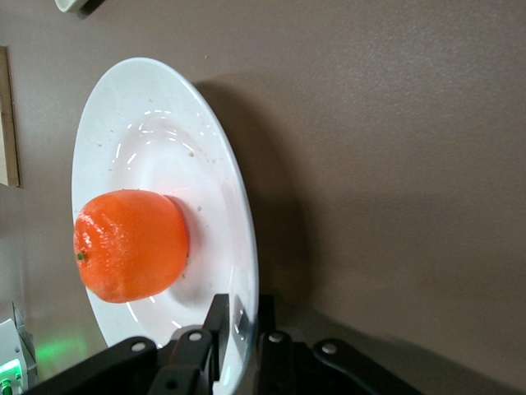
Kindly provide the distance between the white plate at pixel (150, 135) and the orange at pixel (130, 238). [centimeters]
8.1 cm
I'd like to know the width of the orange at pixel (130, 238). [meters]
0.064 m
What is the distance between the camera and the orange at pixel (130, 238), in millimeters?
177 mm
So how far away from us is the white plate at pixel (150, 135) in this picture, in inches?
8.8 in
